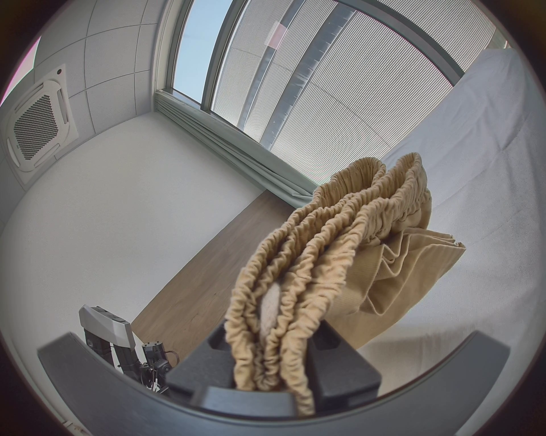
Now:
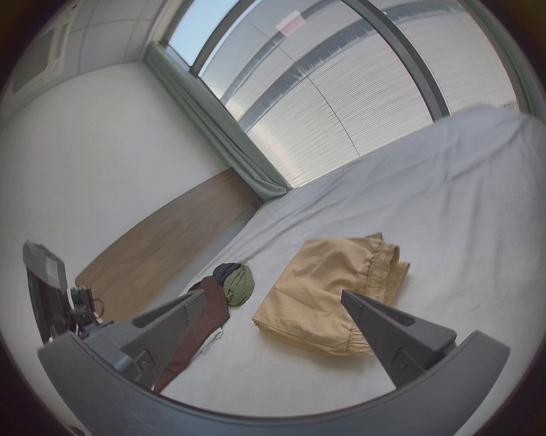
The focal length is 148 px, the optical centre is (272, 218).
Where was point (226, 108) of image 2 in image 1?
[245, 133]
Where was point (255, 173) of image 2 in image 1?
[291, 189]
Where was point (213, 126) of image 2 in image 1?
[237, 154]
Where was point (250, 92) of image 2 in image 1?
[262, 111]
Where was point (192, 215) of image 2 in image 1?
[238, 245]
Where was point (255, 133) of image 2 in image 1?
[278, 149]
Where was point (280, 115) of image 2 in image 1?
[299, 124]
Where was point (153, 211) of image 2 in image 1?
[200, 249]
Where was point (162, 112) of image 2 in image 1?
[186, 154]
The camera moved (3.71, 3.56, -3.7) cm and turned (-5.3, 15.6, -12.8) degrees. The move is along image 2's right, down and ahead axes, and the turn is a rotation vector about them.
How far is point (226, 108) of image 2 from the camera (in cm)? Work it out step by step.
Same point in image 1: (245, 133)
Lens distortion: too large to triangulate
Depth by eye ≈ 112.3 cm
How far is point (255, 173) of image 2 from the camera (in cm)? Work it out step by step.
Same point in image 1: (291, 189)
Lens distortion: small
With the camera's turn undone = (291, 189) rotated by (5.3, -15.6, 12.8) degrees = (258, 175)
Parallax in x = 258 − 255 = 3 px, too small to triangulate
Depth by eye ≈ 122.3 cm
